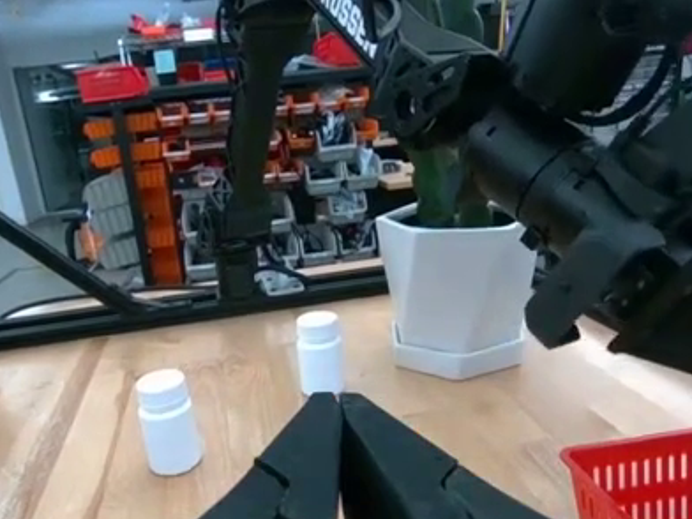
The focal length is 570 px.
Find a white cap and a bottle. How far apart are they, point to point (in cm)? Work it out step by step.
White cap: at (316, 325), depth ≈ 49.5 cm
Bottle: at (172, 436), depth ≈ 41.6 cm
Offset across the image ≈ 13.6 cm
Depth offset = 49.5 − 41.6 = 7.9 cm
Straight-line distance = √(offset across the image² + depth offset²) = √(13.6² + 7.9²) = 15.7 cm
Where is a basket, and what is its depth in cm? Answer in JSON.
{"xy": [666, 482], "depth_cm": 30.7}
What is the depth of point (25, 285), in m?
3.48
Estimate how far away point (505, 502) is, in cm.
6.3
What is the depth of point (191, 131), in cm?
271.6
